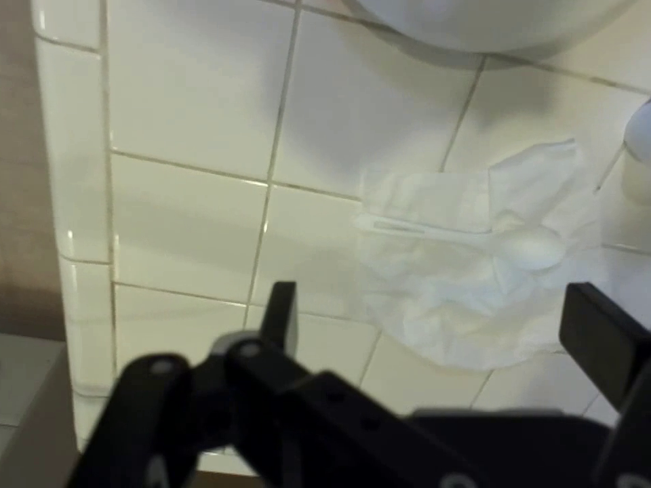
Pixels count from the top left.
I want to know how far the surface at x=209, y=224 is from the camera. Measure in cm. 35.4cm
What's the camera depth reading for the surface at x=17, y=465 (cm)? 116.9cm
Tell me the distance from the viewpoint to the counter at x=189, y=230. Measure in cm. 35.7cm
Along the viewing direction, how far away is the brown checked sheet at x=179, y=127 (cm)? I don't see the brown checked sheet anywhere in the frame.
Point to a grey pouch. I can't answer that: there isn't a grey pouch in the photo.
